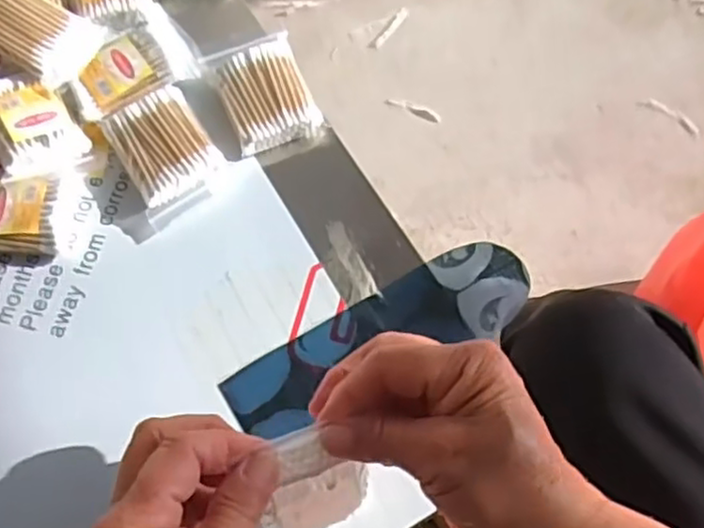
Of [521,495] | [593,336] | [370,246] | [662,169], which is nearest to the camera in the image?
[521,495]

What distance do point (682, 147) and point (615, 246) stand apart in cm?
18.4

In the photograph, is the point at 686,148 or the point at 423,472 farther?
the point at 686,148

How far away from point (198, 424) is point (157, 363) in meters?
0.127

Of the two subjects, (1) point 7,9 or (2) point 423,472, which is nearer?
(2) point 423,472

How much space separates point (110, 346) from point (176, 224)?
89mm

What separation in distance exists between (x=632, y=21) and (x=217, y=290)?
894mm

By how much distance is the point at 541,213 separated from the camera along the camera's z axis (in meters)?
0.954

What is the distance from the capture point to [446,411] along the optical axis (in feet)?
0.951

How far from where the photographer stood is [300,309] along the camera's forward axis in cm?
43.3

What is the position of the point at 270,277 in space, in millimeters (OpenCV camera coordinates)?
(-52, 9, 442)

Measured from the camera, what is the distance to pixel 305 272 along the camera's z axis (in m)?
0.442

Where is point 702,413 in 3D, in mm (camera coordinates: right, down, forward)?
(178, 76, 363)

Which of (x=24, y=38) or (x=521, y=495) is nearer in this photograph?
(x=521, y=495)

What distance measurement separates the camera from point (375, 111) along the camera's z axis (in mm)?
1033

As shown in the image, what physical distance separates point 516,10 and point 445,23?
0.115 meters

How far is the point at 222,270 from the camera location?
447 mm

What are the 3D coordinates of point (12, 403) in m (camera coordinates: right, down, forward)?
(-0.205, 0.084, 0.420)

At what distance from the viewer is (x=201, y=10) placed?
1.740 feet

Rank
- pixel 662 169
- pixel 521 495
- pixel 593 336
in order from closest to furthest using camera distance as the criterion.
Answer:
1. pixel 521 495
2. pixel 593 336
3. pixel 662 169

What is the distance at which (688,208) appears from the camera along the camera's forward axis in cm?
94.4

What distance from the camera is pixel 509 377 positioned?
28.7 cm

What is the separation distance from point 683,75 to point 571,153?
0.210m
